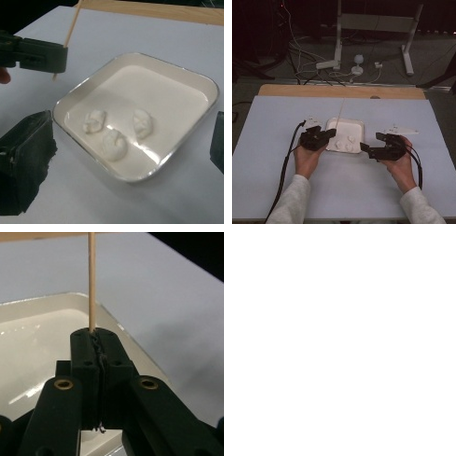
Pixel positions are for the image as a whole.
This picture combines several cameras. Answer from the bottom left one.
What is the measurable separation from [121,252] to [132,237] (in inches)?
3.42

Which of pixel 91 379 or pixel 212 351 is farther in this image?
pixel 212 351

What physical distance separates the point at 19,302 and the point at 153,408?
17.9cm

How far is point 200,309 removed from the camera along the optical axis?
36.8cm

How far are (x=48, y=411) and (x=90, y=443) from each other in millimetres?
117

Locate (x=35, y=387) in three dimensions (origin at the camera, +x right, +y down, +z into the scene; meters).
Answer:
(-0.060, 0.034, 0.174)

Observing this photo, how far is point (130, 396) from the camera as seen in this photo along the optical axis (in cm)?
7.3

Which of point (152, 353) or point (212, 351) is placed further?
point (212, 351)

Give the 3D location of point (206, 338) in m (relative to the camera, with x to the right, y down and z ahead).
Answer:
(0.118, -0.007, 0.319)

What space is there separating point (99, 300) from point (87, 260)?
95 mm

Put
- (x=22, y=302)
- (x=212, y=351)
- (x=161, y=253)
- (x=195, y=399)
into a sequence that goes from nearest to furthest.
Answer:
(x=22, y=302) < (x=195, y=399) < (x=212, y=351) < (x=161, y=253)

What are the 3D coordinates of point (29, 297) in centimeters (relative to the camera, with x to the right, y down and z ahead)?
(-9.1, -5.1, 24.1)

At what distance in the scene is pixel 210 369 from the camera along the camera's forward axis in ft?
0.919

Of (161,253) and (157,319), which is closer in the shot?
(157,319)

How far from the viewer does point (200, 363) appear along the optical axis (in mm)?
280

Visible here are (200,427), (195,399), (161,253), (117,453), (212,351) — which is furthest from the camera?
(161,253)

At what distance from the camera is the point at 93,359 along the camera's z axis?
8.3 cm

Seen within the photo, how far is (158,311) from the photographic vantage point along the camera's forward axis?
0.320 meters

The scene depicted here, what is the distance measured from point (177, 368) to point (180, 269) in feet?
0.826

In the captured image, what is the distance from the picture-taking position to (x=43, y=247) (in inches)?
12.71

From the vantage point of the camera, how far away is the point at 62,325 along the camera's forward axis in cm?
23.0

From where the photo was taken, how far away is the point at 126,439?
78mm

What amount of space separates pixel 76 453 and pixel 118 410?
3.5 centimetres
